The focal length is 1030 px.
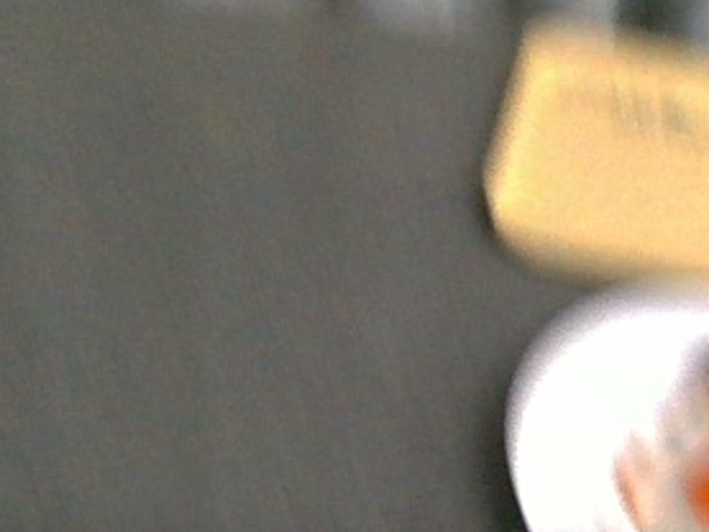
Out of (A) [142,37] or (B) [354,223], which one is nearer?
(B) [354,223]

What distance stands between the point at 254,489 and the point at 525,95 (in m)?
0.287

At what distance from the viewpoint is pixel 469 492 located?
1.133ft

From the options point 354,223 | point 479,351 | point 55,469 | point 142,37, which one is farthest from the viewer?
point 142,37

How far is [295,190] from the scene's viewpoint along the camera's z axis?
460 mm

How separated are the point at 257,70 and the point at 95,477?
256 millimetres

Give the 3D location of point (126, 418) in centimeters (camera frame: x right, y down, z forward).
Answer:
(-7.7, 5.3, 36.1)

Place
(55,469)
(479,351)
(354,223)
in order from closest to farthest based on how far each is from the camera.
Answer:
(55,469), (479,351), (354,223)

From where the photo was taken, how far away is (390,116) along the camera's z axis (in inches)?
20.25

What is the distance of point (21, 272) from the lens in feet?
1.344

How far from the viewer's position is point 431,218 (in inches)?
17.81

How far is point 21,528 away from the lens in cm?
32.7

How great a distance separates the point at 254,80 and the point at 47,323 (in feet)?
0.610

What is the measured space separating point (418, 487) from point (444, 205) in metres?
0.155

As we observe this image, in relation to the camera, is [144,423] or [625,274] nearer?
[144,423]

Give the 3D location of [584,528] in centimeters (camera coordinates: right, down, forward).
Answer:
(7.3, 8.3, 31.1)

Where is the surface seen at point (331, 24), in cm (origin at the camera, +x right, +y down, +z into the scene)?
(-1.0, -13.0, 58.0)

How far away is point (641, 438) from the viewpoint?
0.357 metres

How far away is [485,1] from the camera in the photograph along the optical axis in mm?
649

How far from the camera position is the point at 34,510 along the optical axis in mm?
331

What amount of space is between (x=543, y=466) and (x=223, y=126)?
0.241 metres

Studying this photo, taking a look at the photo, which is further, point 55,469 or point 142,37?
point 142,37

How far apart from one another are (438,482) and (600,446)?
0.200ft
